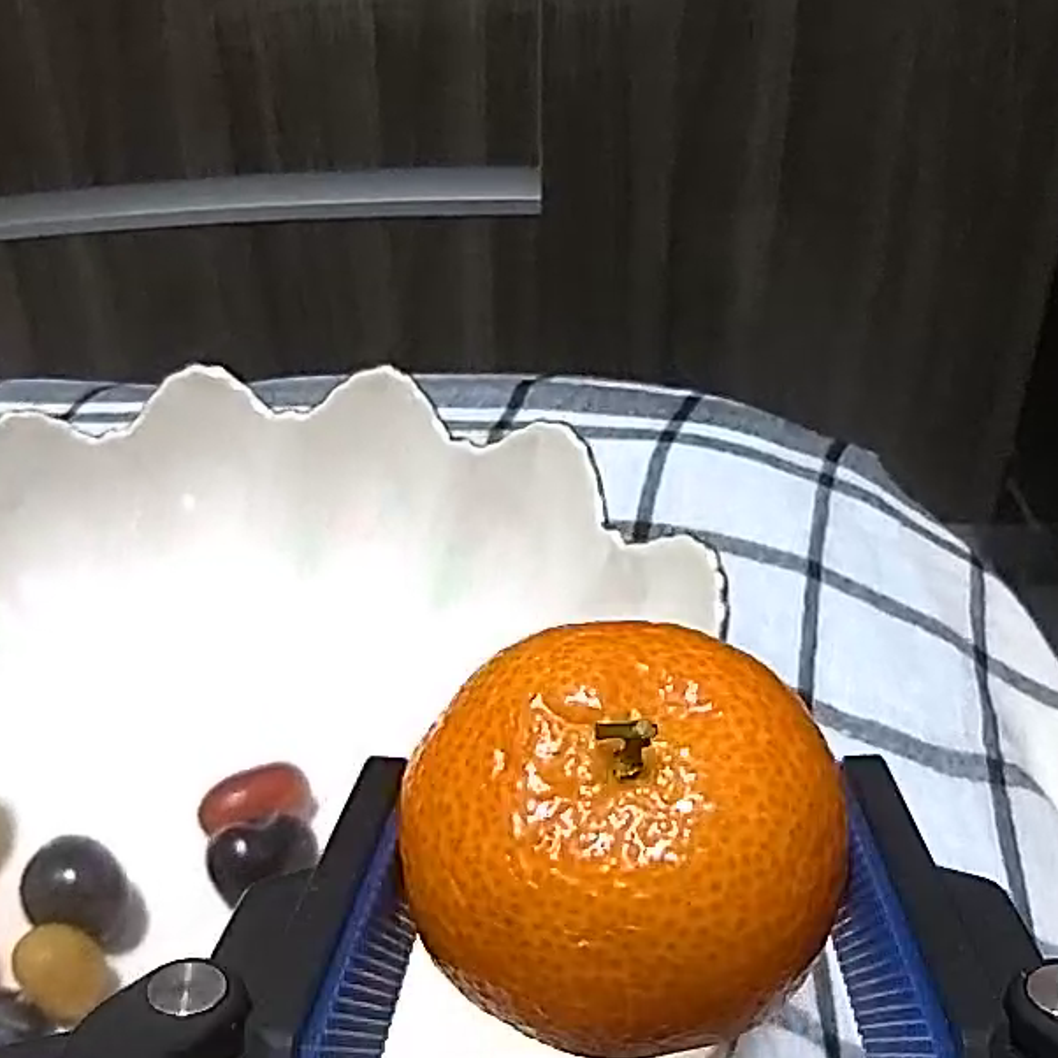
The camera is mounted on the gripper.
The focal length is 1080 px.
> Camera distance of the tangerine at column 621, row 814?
9.1 centimeters.
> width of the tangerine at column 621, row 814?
4.2 centimeters.
